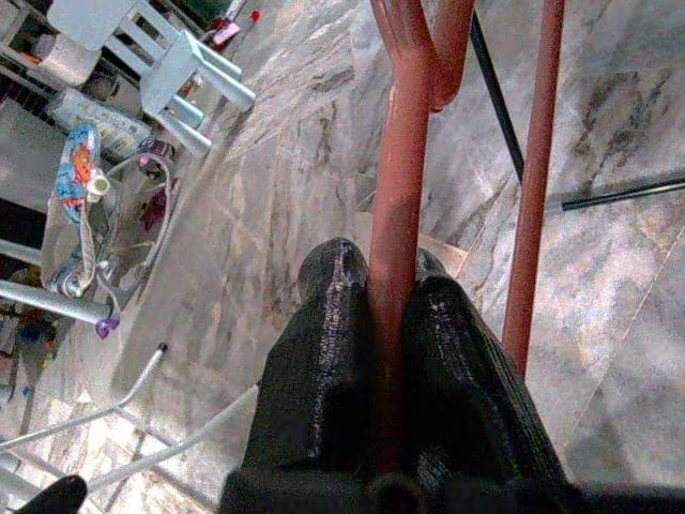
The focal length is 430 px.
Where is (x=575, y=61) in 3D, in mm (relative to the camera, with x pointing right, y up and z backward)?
(482, 397, -896)

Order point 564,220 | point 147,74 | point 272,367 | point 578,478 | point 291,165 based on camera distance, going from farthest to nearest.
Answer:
1. point 147,74
2. point 291,165
3. point 564,220
4. point 578,478
5. point 272,367

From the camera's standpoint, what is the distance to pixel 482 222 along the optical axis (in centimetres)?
88.9

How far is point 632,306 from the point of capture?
27.01 inches

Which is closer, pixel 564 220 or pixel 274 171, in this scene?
pixel 564 220

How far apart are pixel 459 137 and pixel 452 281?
0.99 m

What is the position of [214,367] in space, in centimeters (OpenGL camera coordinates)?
(-35.0, -31.4, -119.8)

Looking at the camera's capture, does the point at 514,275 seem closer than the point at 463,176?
Yes

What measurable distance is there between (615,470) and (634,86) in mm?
667

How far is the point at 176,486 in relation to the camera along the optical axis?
1132mm

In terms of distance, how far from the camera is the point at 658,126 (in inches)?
29.84

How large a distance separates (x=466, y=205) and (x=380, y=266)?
2.928 feet

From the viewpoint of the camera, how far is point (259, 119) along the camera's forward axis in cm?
150.4

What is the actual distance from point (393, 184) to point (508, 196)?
86.6 centimetres

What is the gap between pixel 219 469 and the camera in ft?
3.49

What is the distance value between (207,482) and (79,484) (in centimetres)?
89.1

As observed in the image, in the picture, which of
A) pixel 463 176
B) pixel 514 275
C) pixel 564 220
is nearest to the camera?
pixel 514 275

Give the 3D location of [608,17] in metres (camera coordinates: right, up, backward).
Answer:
(0.546, 0.483, -0.889)

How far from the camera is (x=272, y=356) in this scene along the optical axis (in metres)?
0.07

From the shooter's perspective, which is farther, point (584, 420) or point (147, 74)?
point (147, 74)

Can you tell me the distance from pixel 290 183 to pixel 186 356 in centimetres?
59.1

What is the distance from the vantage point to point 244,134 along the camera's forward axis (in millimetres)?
1525

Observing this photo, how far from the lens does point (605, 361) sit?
68.2 centimetres
